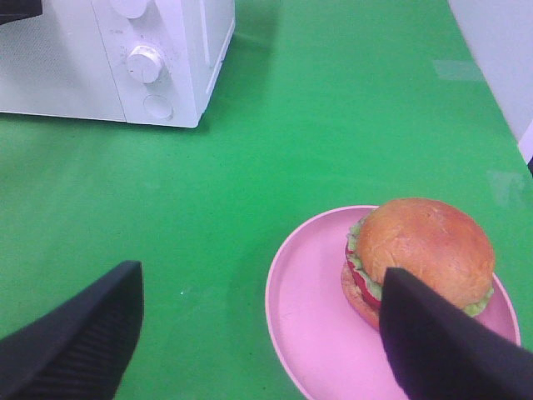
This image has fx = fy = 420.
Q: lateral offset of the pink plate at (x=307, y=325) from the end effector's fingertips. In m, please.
right by 0.041

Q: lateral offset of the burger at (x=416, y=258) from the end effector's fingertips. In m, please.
right by 0.121

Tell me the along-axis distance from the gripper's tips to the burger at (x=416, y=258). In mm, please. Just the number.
181

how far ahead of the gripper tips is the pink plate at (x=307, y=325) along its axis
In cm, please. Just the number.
20.8

